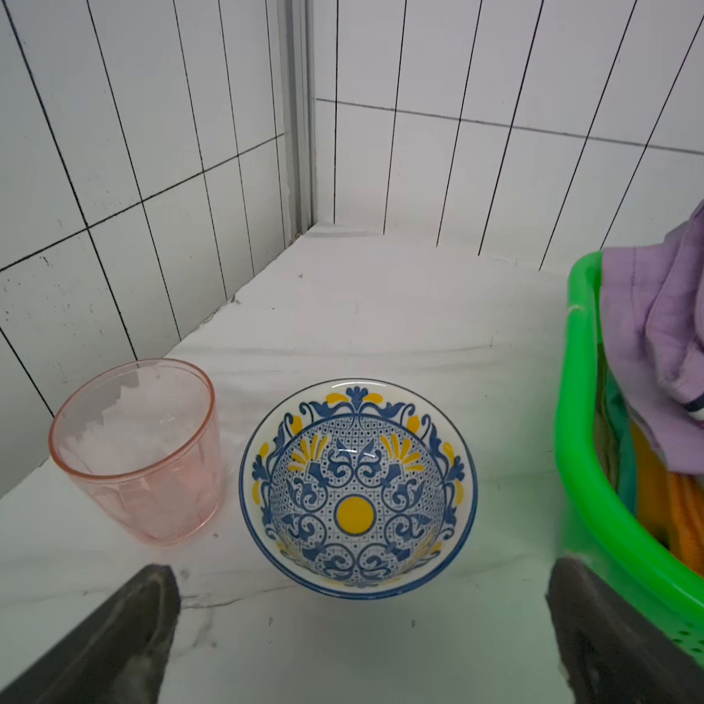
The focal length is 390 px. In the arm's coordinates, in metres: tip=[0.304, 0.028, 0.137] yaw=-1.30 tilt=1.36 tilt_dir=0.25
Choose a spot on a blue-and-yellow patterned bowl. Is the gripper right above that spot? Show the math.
Blue-and-yellow patterned bowl: at (358, 488)
Going straight down, the gripper lands: below the image
Gap right in the image ≈ 0.022 m
Gap up in the image ≈ 0.093 m
Image right, in the arm's axes = (cos(yaw), sin(yaw)) = (cos(-1.30), sin(-1.30)) = (0.267, -0.964)
Image up, in the arm's axes = (-sin(yaw), cos(yaw)) = (0.964, 0.267)
Move = gap right × image right + gap up × image up = 0.022 × (0.267, -0.964) + 0.093 × (0.964, 0.267) = (0.096, 0.004) m
Target = tip + move = (0.304, 0.028) + (0.096, 0.004) = (0.400, 0.032) m
Length of the move = √(0.096² + 0.004²) = 0.096 m
Lined up (within 0.02 m)? 0.096 ≥ 0.02, so no
